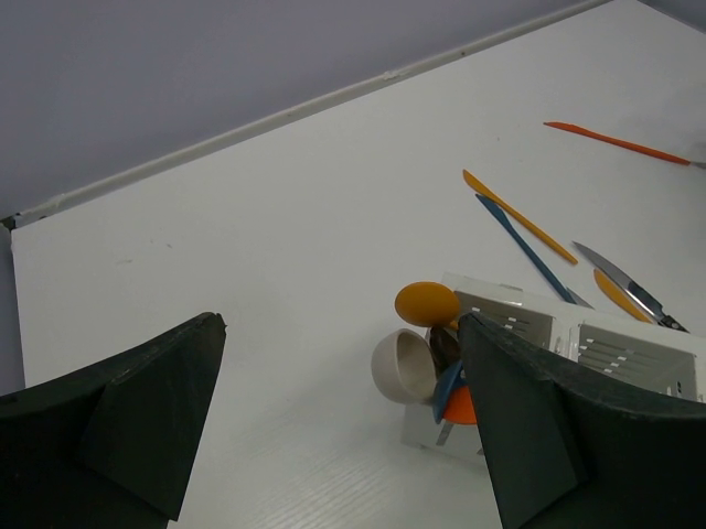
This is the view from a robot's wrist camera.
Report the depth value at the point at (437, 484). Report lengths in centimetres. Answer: 36.8
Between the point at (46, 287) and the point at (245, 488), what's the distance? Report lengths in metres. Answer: 0.349
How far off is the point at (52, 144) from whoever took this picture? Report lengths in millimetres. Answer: 564
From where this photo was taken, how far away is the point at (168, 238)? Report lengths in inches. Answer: 21.3
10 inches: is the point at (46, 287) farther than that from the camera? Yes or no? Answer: Yes.
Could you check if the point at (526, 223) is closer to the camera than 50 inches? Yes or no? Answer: Yes.
